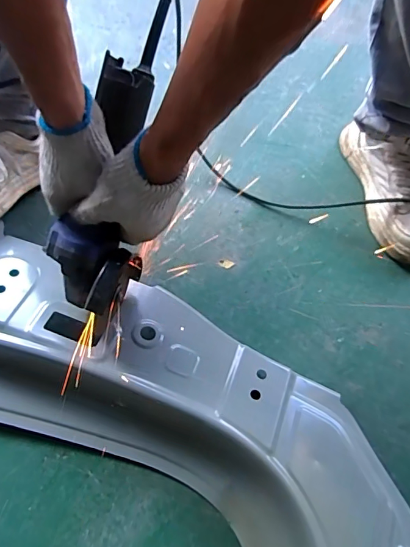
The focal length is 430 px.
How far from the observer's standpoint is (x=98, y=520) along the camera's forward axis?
0.48m

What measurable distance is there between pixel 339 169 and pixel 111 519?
643mm

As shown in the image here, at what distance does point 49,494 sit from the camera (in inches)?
19.42

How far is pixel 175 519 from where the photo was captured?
49.4 cm

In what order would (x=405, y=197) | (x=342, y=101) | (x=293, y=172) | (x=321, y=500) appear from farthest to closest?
1. (x=342, y=101)
2. (x=293, y=172)
3. (x=405, y=197)
4. (x=321, y=500)

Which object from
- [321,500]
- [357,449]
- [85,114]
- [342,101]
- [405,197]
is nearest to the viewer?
[85,114]

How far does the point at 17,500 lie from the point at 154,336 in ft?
0.85

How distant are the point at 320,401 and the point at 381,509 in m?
0.14

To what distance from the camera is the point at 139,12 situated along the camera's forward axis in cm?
89.2

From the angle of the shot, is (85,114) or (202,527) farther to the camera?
(202,527)

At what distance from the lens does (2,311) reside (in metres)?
0.52

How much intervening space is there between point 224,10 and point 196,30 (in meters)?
0.04

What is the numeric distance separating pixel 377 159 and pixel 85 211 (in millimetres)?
480

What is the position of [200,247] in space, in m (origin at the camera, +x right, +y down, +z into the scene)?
(-0.008, -0.038, 0.664)

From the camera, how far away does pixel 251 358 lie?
54.3 centimetres

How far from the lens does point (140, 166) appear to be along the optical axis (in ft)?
1.24

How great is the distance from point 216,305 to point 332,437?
0.24 m

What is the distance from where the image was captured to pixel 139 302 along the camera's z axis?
0.55 m

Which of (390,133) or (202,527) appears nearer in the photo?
(202,527)

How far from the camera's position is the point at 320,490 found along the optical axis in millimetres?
465

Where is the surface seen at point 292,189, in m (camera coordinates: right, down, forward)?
(0.144, -0.136, 0.733)

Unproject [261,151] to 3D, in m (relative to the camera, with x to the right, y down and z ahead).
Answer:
(0.096, -0.208, 0.769)
